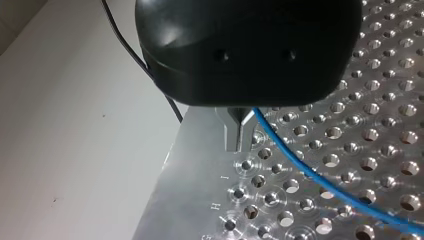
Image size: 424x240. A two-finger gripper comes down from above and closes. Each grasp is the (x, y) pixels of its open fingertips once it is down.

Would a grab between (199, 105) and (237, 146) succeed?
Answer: No

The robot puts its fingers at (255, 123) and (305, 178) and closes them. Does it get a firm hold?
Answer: Yes

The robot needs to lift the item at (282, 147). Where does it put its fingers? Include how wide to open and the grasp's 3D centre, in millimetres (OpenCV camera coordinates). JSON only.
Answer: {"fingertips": [[288, 173], [299, 127]], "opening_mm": 30, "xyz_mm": [45, 12, 171]}

